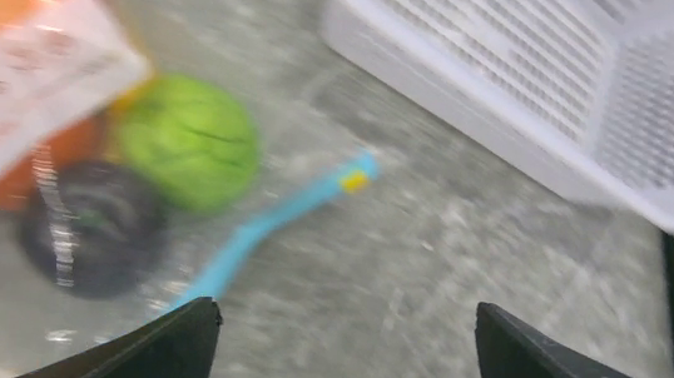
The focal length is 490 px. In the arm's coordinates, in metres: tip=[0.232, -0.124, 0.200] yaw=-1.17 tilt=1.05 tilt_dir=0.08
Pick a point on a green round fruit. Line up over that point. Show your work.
Green round fruit: pixel (187, 137)
Spot straight below the gripper: (215, 300)
Gap right in the image ~ -0.034 m
Gap up in the image ~ 0.079 m
Image right, in the arm's axes = (cos(yaw), sin(yaw)) = (cos(-1.17), sin(-1.17)) = (0.390, -0.921)
Image up, in the arm's axes = (-sin(yaw), cos(yaw)) = (0.921, 0.390)
Move = gap right * image right + gap up * image up = -0.034 * (0.390, -0.921) + 0.079 * (0.921, 0.390) = (0.059, 0.062) m
Goal = tip + move = (0.232, -0.124) + (0.059, 0.062) = (0.291, -0.062) m
Distance to move = sqrt(0.059**2 + 0.062**2) = 0.086 m
Already lined up (within 0.02 m)? 0.086 >= 0.02, so no
